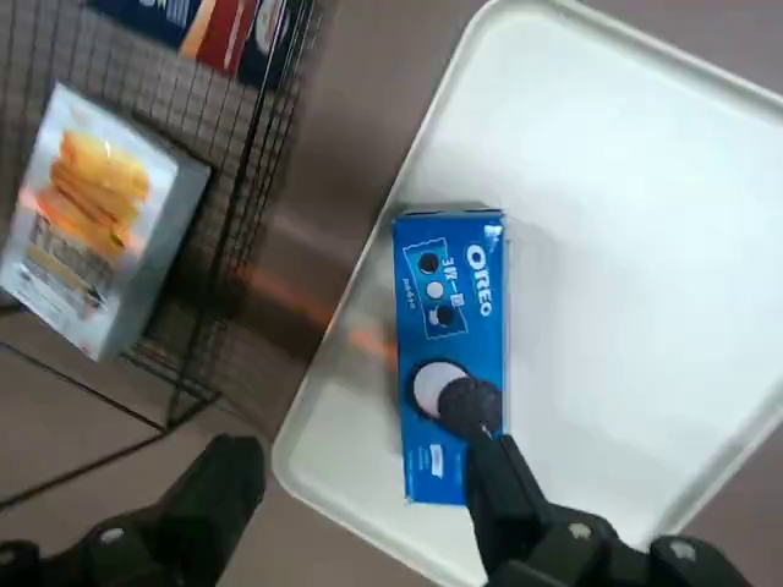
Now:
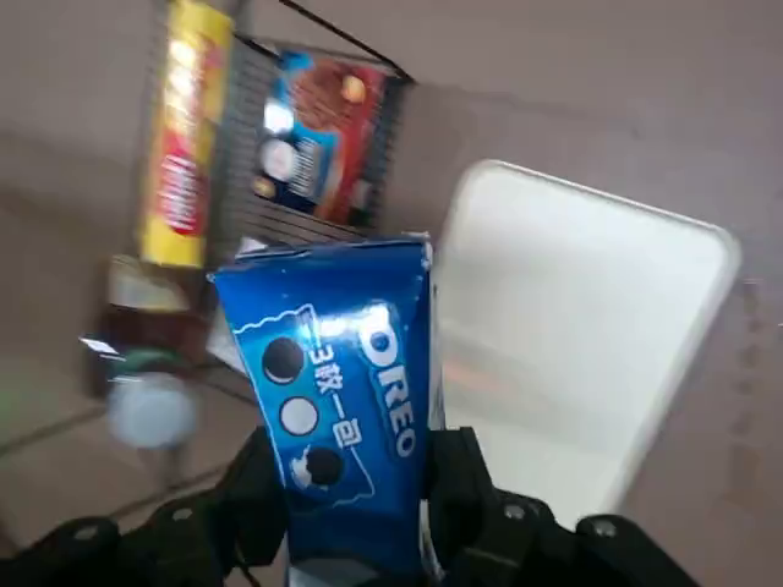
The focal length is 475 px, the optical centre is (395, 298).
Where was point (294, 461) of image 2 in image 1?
moved
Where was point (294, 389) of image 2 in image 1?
moved
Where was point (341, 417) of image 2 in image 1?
moved
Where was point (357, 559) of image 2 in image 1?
moved
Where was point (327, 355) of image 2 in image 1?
moved
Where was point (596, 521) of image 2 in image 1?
on the gripper
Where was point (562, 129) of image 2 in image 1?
out of view
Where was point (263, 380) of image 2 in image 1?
moved
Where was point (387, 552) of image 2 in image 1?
moved
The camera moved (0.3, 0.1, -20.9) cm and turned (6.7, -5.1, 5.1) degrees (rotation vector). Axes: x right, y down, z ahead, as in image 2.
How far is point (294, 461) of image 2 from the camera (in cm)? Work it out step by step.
Same point in image 1: it moved, so can't triangulate
Depth by eye ≈ 11.7 cm
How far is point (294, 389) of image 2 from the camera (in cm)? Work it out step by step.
Same point in image 1: it moved, so can't triangulate
Depth by eye ≈ 11.2 cm
